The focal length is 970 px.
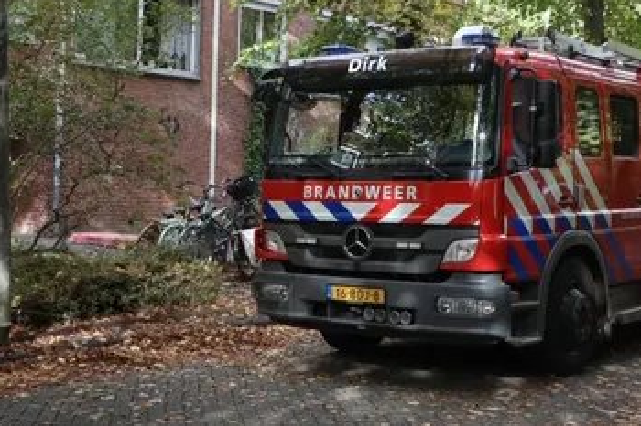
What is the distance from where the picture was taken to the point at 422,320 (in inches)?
286

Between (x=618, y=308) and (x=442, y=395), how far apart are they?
7.50 ft

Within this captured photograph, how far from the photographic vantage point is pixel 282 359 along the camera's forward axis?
882 centimetres

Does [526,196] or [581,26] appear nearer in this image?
[526,196]

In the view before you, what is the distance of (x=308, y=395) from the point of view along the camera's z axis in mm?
7321

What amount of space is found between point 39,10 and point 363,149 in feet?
13.0

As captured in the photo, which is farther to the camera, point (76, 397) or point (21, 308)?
point (21, 308)

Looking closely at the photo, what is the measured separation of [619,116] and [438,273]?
2.72m

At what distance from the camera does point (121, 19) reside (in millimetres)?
10530

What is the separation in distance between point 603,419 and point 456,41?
314cm

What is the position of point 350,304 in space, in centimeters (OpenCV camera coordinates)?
(23, 71, 761)

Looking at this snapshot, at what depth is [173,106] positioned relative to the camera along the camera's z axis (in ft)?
65.3

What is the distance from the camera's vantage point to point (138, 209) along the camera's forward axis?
1233 cm

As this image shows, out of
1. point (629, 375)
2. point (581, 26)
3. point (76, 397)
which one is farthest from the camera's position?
point (581, 26)

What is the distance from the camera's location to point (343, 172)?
7.70 meters

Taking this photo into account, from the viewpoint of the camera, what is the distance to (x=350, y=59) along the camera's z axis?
795 centimetres

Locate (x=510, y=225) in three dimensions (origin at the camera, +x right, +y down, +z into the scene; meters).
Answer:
(1.39, 0.09, 7.19)

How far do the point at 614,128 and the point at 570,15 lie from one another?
968 cm

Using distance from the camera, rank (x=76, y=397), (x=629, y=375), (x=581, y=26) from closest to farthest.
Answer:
(x=76, y=397) < (x=629, y=375) < (x=581, y=26)

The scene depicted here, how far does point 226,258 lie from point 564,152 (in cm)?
755

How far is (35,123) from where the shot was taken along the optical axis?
32.2ft

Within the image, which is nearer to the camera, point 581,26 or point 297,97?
point 297,97

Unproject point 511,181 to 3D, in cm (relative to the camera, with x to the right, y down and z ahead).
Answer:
(142, -23, 722)
